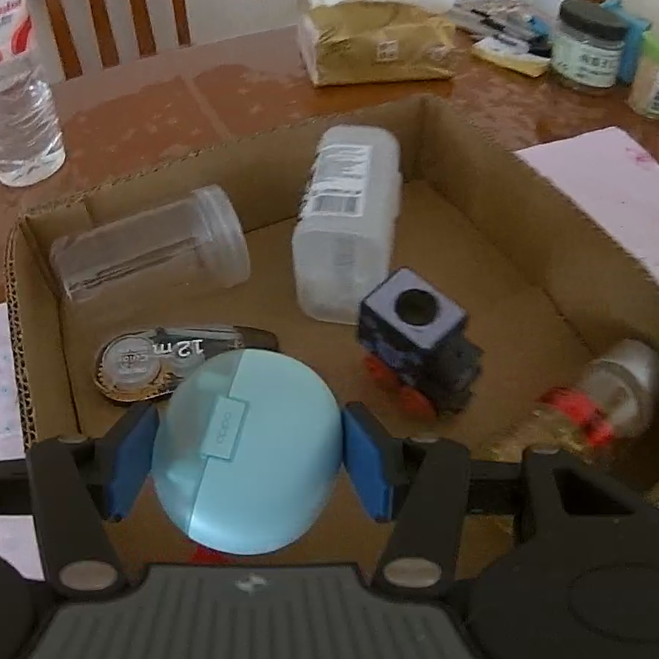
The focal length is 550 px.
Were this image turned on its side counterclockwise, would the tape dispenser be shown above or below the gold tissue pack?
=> Below.
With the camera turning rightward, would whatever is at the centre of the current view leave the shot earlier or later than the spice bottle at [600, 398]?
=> Earlier.
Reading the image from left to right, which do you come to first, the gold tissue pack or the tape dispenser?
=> The tape dispenser.
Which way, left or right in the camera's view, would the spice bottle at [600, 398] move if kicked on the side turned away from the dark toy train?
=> Left.
